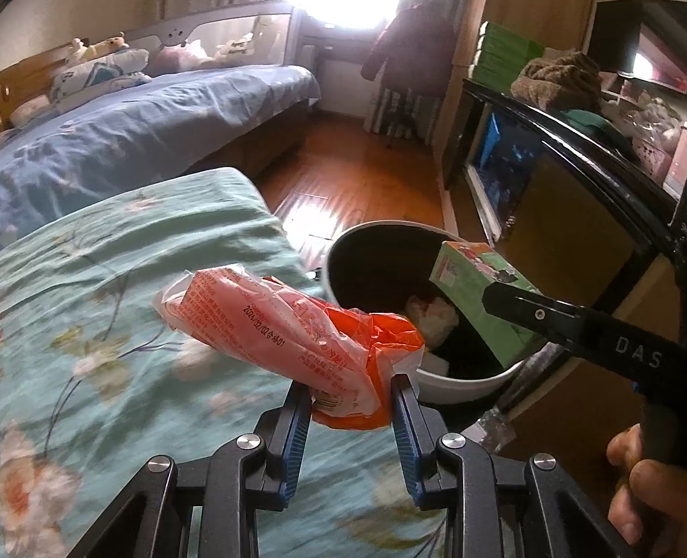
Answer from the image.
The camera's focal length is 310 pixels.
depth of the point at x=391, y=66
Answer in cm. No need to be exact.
Somewhere near 166cm.
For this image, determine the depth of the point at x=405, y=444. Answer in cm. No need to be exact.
Depth: 8cm.
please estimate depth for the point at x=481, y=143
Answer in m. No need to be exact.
Approximately 0.98m.
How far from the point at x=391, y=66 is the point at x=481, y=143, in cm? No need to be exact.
My estimate is 113cm.
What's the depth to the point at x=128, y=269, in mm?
The camera is 211mm from the point at x=128, y=269.
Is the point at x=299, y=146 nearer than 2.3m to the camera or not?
Yep.
